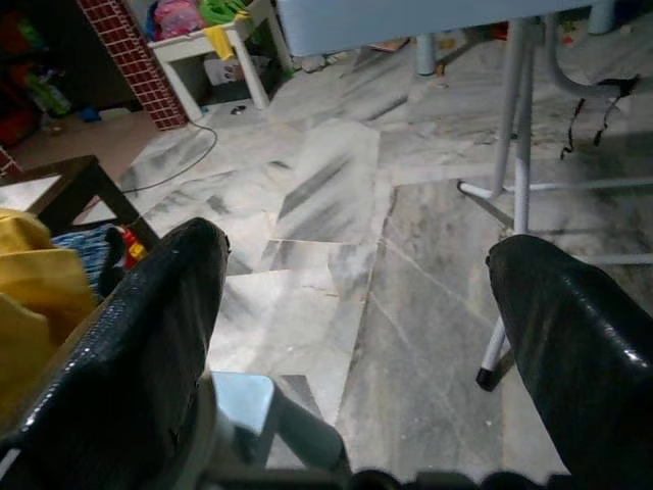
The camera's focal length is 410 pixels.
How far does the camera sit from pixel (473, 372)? 797 millimetres
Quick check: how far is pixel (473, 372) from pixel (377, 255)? 368 millimetres
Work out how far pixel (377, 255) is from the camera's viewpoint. 1049 millimetres
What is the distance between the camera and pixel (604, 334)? 64 millimetres
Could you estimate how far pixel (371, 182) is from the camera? 1239 millimetres
